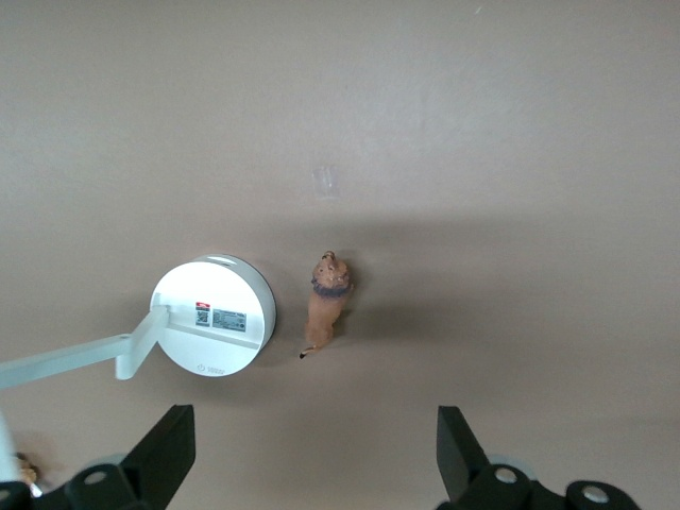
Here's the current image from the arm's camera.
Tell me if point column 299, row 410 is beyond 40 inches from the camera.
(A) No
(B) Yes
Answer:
(A) No
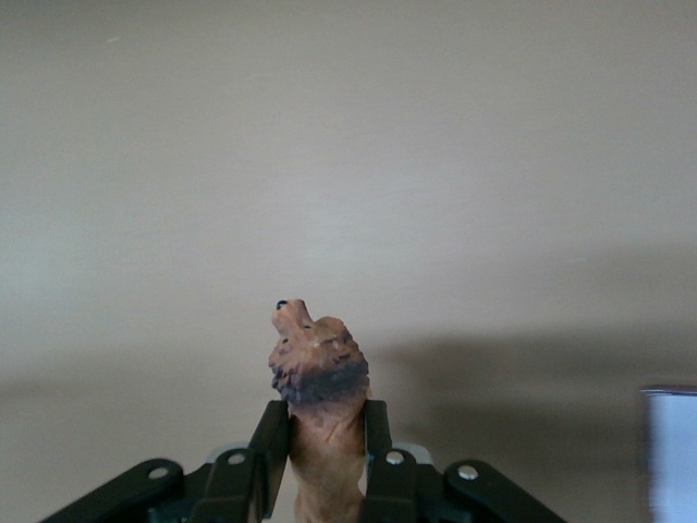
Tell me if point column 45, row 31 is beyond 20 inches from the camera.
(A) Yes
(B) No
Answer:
(B) No
